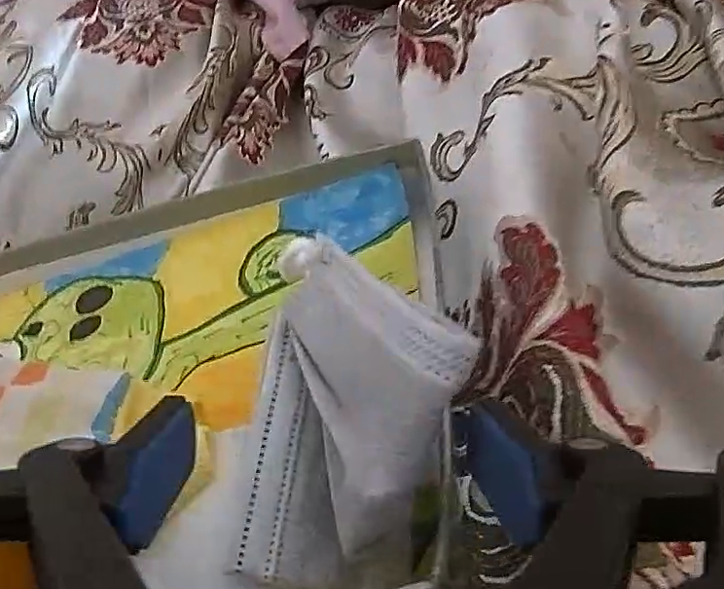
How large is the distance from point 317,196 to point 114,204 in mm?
164

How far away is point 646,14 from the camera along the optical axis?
0.307 meters

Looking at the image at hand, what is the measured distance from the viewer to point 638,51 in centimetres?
29.3

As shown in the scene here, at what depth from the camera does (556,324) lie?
0.213m

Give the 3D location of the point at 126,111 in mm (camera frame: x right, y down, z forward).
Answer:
(-167, -129, 484)

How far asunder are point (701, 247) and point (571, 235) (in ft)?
0.168

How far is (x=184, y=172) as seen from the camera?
477mm

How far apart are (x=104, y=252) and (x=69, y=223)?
0.216ft

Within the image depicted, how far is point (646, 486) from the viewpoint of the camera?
0.281 ft

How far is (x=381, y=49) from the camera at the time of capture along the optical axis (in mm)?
485

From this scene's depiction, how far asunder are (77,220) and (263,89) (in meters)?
0.177

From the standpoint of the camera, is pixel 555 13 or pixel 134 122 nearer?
pixel 555 13

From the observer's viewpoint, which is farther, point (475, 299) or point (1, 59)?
point (1, 59)

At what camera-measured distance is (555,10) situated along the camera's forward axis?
0.347 metres

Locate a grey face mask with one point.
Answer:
(351, 437)

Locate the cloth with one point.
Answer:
(20,408)

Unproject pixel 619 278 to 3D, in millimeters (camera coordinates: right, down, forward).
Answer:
(81, -4, 217)

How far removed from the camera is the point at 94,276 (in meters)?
0.392

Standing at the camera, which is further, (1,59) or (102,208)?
(1,59)
